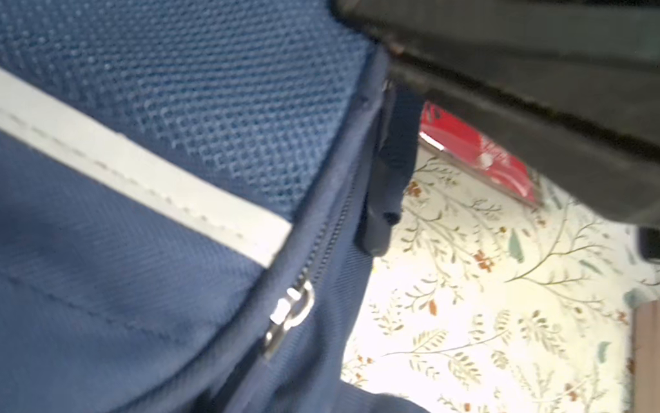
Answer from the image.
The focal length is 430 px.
Question: What distance is the point at (197, 175) from the camera at?
Answer: 3.1 inches

Question: Which sits in front relative to the camera, the point at (625, 182) or the point at (74, 224)?
Answer: the point at (74, 224)

Question: What's the depth to the point at (573, 51)?
Answer: 3.4 inches

Question: The point at (554, 149) and the point at (124, 242): which one is nearer to the camera?
Answer: the point at (124, 242)

Question: Could you estimate how far the point at (86, 234) is from the camera?
Answer: 2.7 inches

